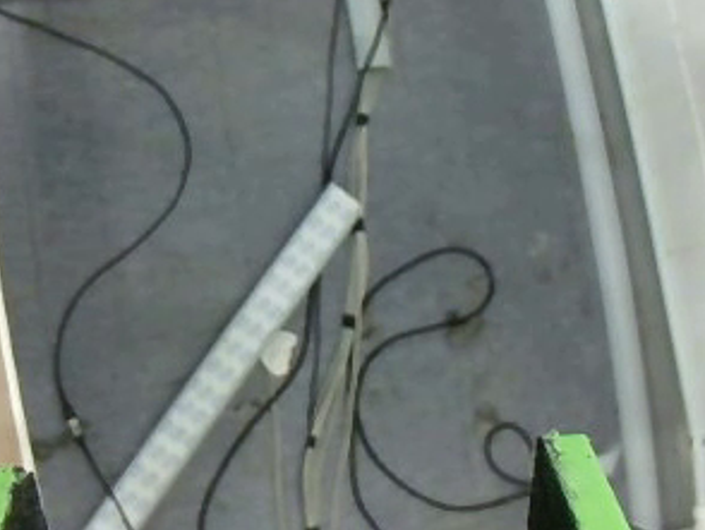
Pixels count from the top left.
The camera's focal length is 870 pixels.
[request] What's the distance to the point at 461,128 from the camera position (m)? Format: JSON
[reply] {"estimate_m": 1.37}
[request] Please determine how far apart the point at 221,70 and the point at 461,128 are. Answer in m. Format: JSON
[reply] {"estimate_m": 0.39}
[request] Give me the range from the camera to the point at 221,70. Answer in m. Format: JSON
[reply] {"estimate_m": 1.26}
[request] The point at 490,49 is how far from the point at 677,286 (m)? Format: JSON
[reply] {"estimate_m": 0.49}
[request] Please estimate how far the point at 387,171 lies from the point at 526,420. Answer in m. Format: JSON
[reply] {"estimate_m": 0.45}
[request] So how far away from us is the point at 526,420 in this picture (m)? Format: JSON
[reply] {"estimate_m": 1.34}
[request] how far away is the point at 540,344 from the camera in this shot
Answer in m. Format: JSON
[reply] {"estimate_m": 1.37}
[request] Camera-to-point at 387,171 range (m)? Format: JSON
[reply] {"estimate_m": 1.32}
